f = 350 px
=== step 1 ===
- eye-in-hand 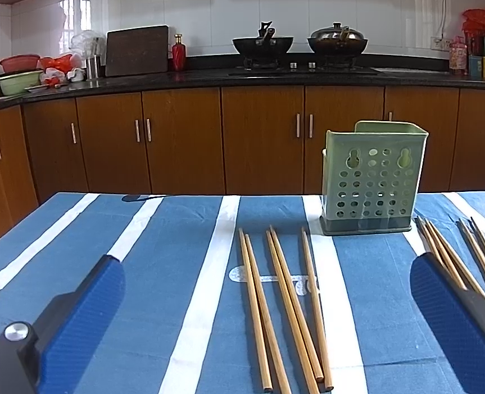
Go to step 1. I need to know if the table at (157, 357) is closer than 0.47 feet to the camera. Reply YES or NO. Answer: NO.
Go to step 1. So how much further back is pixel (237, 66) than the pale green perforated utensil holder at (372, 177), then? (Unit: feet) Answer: Approximately 5 feet.
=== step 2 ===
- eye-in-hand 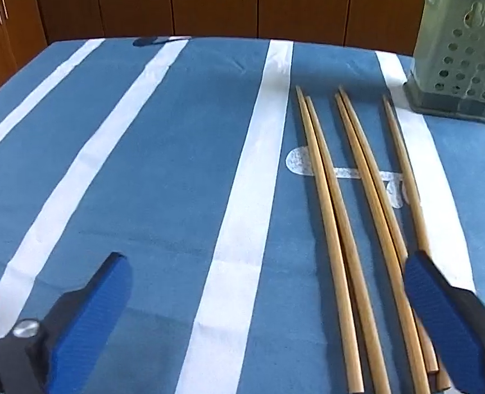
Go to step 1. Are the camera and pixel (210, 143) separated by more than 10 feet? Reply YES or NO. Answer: NO.
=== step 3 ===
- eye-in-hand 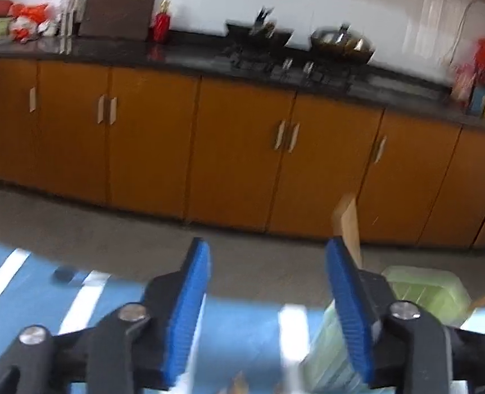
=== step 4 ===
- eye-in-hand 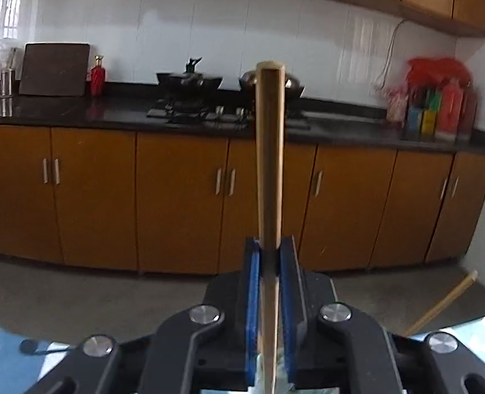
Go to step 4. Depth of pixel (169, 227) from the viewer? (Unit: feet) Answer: Approximately 5 feet.
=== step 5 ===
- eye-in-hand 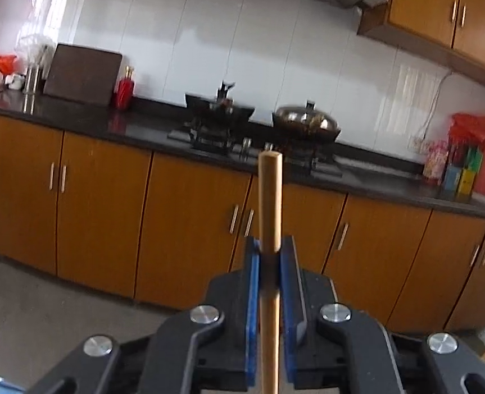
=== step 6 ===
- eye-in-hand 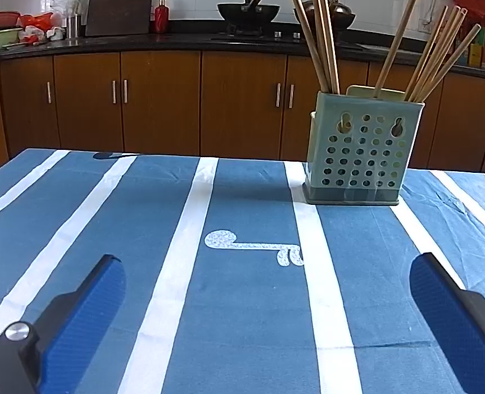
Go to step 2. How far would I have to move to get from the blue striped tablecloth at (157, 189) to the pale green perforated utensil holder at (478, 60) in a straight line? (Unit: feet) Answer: Approximately 1 foot.
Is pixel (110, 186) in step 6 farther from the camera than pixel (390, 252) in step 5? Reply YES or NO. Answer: NO.
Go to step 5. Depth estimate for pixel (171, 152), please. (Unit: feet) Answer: Approximately 4 feet.
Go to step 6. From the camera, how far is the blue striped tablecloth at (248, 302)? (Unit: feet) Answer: Approximately 1 foot.
